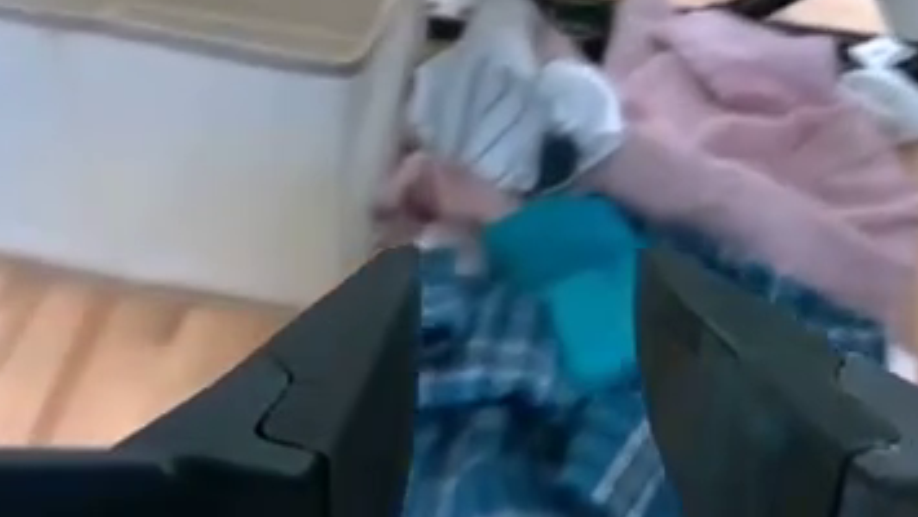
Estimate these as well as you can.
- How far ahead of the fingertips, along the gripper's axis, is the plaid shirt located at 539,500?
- 0.203 m.
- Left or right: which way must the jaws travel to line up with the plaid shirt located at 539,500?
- Right.
